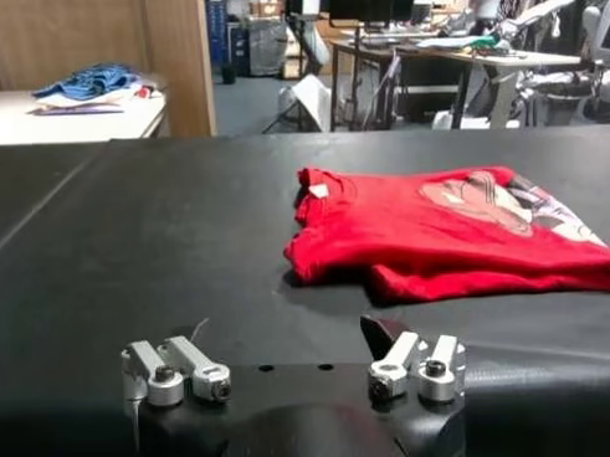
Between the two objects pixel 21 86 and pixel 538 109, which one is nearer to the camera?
pixel 21 86

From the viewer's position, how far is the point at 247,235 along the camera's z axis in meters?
0.428

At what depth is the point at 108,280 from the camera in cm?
34.8

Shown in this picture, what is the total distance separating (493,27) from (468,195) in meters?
2.607

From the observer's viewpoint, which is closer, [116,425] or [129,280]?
[116,425]

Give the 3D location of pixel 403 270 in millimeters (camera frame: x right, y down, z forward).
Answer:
(81, 35, 349)

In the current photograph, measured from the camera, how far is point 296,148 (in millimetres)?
682

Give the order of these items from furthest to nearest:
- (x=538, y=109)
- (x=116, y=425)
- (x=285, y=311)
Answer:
(x=538, y=109)
(x=285, y=311)
(x=116, y=425)

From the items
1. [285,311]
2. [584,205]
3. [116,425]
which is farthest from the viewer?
[584,205]

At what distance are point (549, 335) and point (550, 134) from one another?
1.904ft

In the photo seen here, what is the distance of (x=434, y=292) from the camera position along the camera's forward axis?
0.341 meters

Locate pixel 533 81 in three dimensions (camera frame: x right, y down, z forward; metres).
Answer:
(1.132, -0.732, 2.117)

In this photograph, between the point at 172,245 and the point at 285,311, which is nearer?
the point at 285,311

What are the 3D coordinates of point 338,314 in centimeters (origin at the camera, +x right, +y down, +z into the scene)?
(2.5, 6.7, 32.2)

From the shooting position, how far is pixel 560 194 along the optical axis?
1.768ft

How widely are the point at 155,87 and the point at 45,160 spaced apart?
56.0 cm

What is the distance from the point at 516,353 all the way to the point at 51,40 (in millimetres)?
1538

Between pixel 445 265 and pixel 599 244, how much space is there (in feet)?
0.479

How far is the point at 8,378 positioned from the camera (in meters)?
0.249

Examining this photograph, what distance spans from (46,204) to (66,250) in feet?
0.435

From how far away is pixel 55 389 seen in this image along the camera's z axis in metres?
0.243

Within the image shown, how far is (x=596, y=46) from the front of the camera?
189.6cm

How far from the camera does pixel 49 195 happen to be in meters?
0.502
